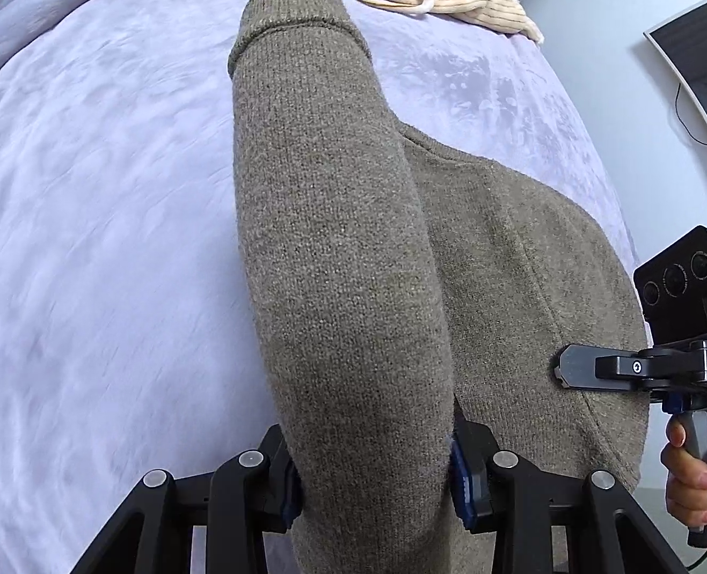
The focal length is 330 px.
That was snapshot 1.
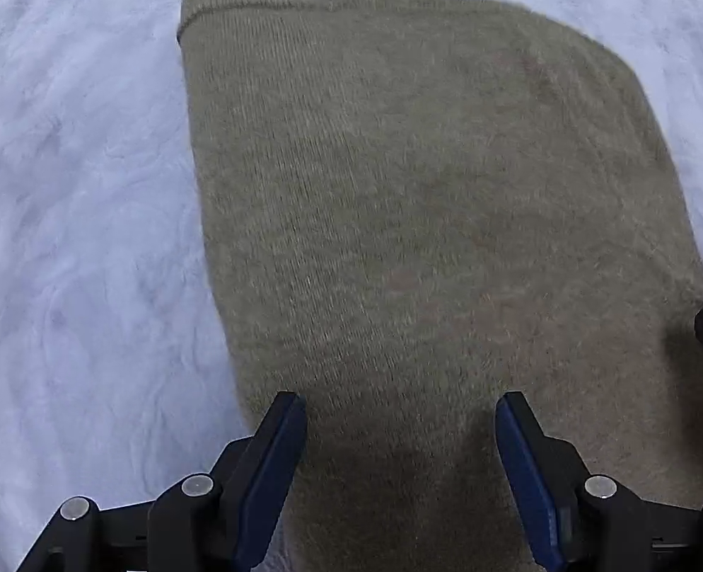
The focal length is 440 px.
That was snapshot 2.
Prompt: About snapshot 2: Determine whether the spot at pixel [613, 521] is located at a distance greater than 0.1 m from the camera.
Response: No

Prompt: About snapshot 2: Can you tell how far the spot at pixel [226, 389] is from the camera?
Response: 0.149 m

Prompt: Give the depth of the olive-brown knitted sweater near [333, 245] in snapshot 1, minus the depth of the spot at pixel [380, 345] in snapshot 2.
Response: -0.058 m

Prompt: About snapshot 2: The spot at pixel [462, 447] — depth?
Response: 0.131 m

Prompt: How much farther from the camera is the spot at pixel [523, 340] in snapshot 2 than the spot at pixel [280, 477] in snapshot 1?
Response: 0.066 m

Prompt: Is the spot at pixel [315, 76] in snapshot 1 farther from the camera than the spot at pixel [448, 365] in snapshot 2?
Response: No

